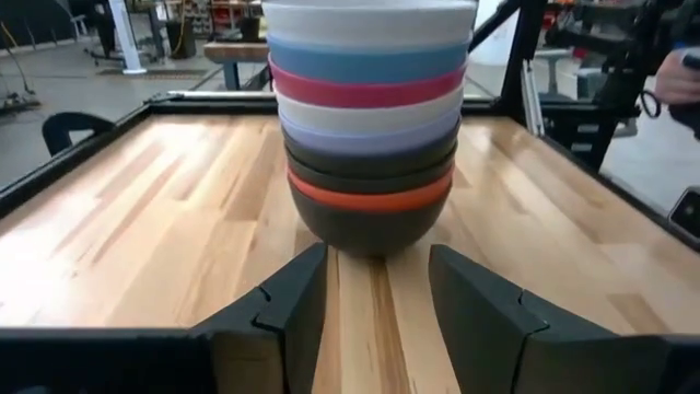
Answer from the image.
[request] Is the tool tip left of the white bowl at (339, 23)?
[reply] No.
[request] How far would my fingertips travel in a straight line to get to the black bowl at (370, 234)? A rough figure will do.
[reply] 0.17 meters.
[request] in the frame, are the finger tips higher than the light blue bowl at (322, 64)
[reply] No.
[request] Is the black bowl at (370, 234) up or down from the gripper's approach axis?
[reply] Down.
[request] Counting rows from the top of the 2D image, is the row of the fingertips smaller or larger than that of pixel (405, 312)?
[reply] Smaller.
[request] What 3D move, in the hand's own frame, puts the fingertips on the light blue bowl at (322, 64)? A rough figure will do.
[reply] Left 0.03 meters, up 0.06 meters, forward 0.13 meters.
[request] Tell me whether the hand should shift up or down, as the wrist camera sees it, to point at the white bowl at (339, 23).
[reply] Up.
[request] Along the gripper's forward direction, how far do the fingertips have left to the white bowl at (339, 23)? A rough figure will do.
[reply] 0.12 meters.
